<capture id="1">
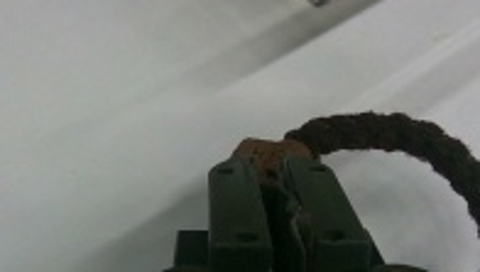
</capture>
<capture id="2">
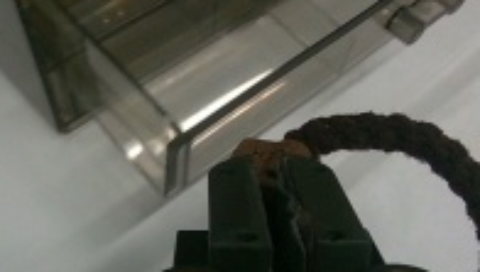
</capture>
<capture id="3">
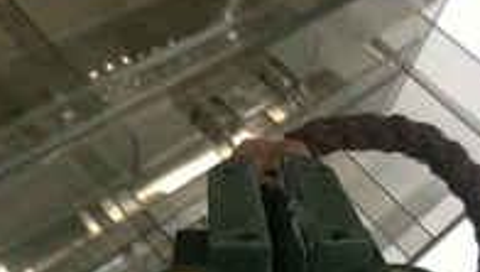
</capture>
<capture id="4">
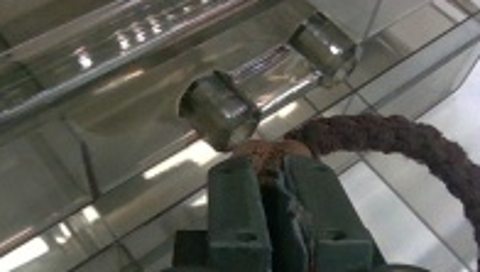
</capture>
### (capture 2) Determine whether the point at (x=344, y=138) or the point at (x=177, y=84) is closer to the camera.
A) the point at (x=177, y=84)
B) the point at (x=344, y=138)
B)

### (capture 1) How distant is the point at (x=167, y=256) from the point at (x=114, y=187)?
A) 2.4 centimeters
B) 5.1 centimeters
A)

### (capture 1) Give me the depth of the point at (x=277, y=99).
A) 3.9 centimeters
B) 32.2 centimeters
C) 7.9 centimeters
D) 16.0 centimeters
D)

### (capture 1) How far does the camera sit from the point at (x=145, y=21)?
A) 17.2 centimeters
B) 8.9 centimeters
A)

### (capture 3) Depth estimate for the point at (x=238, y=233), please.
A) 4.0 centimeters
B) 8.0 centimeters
B)

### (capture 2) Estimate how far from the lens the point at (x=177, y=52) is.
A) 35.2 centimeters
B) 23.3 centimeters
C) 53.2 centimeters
B)

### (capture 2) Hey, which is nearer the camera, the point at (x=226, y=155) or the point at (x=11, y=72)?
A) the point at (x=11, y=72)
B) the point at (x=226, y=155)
B)

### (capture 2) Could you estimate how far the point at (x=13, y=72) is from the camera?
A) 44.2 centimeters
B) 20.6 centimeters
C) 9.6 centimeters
B)

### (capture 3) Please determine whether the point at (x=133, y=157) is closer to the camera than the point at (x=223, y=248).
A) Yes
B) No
B)

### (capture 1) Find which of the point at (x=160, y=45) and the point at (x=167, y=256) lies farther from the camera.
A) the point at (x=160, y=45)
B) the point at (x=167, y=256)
A)

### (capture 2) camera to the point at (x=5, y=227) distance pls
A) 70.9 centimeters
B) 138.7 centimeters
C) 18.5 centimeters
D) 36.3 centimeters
C)

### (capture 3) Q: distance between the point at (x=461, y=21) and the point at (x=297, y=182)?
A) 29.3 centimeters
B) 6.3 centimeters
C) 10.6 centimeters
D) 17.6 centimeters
A)

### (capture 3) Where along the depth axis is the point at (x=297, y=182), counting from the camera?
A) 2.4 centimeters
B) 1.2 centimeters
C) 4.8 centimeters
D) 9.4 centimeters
D)

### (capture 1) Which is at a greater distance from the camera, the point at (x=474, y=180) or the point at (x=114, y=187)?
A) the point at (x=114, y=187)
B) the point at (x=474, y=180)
A)

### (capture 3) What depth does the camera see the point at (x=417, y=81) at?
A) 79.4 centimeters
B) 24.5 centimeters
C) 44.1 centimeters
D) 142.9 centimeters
B)

